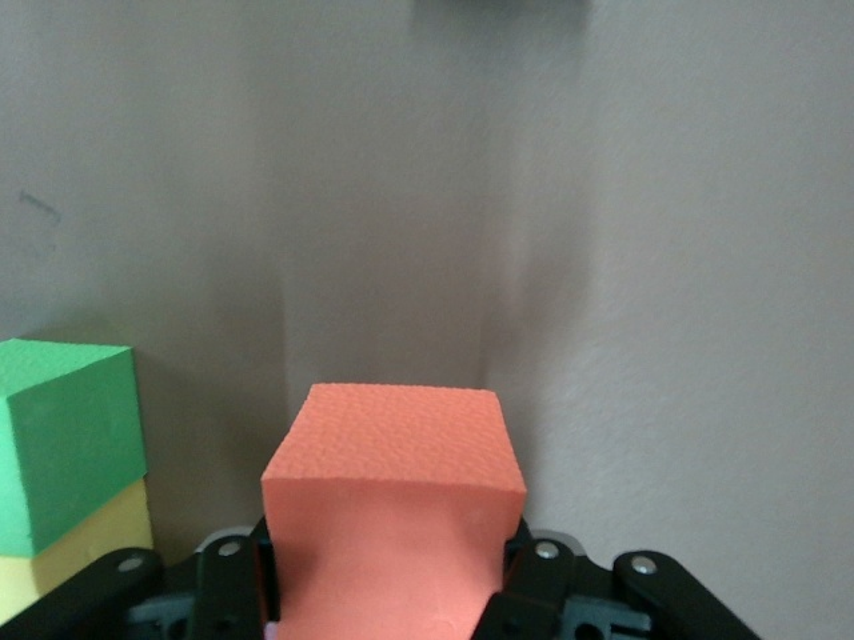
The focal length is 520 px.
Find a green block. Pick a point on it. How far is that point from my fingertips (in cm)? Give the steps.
Where the fingertips would meet: at (398, 521), depth ≈ 16.4 cm
Green block: at (72, 450), depth ≈ 19.6 cm
Ahead = object depth - fingertip depth = 19.6 - 16.4 = 3.2 cm
Right of the fingertips ≈ -12.7 cm
Down from the fingertips ≈ -1.5 cm
Distance = sqrt(ahead^2 + right^2 + down^2) = sqrt(3.2^2 + (-12.7)^2 + (-1.5)^2) = 13.2 cm
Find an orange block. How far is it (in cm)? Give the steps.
Position in the image: (392, 486)
Edges: (266, 512), (521, 512)
Apparent size = 521 - 266 = 255 px
Actual size ≈ 5.8 cm
Depth = focal length * actual size / apparent size = 520 * 5.8 / 255 = 11.8 cm
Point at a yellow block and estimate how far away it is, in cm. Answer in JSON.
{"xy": [120, 526], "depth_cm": 22.5}
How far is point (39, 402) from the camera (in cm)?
18.1
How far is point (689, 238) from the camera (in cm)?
18.2
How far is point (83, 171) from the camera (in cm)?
21.0
